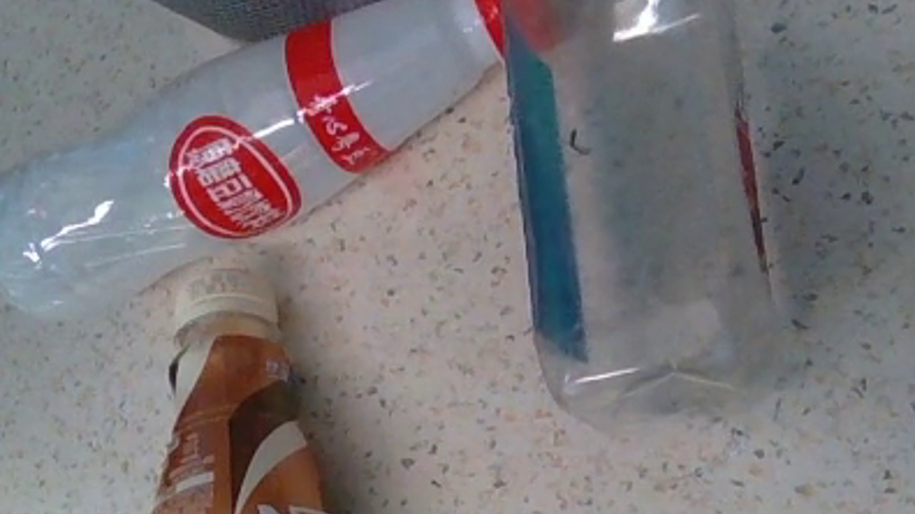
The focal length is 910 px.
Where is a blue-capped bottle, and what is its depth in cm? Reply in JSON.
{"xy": [649, 274], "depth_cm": 18.9}
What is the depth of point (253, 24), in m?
0.297
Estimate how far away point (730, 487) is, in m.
0.226
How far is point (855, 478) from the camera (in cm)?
21.3
